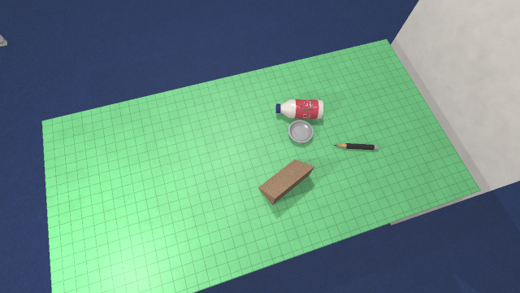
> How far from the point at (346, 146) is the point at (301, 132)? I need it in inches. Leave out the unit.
5.9
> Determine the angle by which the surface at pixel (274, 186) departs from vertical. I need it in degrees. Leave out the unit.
40
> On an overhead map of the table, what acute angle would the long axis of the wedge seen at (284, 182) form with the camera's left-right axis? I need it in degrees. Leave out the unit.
39
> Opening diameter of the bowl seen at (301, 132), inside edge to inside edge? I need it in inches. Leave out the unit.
2.9
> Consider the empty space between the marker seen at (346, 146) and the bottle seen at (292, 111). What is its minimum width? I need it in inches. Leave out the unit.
3.8
